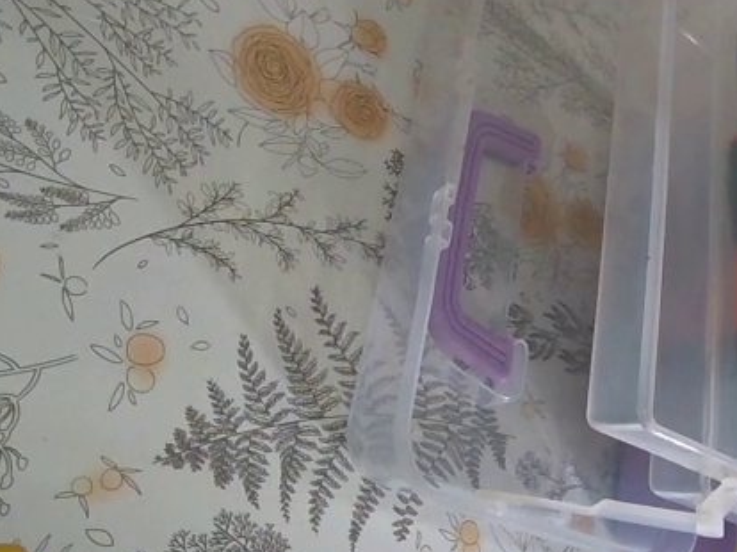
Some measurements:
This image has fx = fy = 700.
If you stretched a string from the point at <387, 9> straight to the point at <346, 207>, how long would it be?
107 millimetres

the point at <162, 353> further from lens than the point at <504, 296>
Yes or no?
no

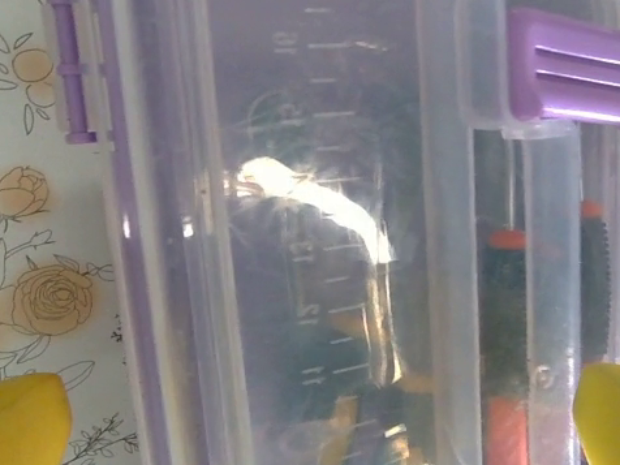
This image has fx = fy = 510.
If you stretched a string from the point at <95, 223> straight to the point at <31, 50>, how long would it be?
63 millimetres

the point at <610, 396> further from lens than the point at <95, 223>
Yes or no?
no

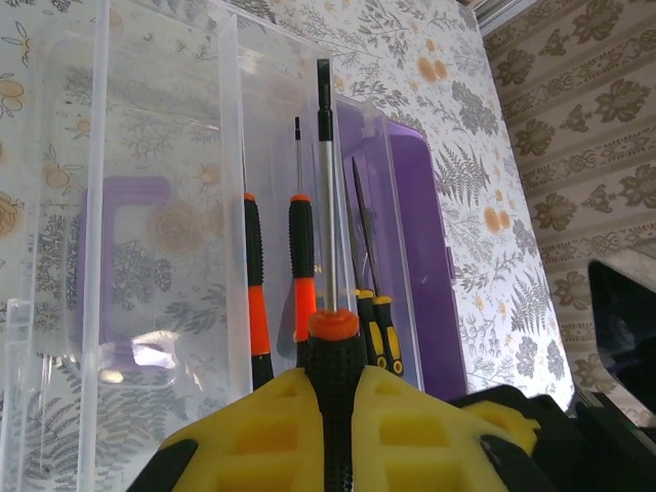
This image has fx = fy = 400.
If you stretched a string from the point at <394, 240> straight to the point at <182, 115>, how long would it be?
194 millimetres

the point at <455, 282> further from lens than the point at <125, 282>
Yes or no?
yes

